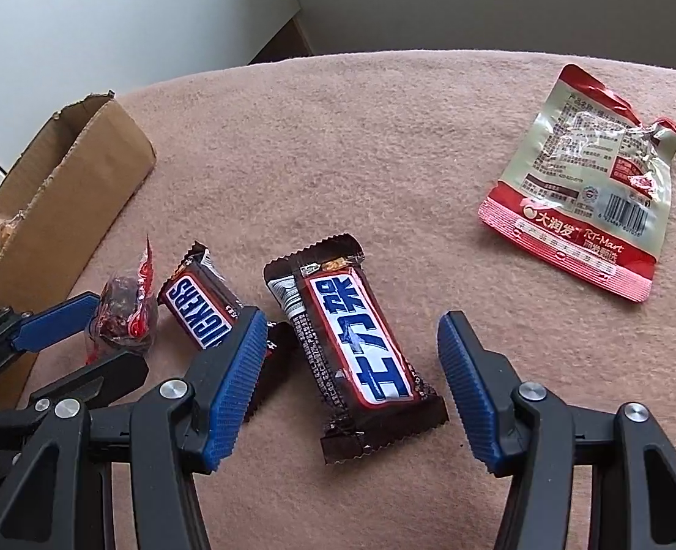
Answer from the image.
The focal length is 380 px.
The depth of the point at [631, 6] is 351 mm.
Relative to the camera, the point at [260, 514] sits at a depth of 118 mm.
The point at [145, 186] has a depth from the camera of 248 mm.
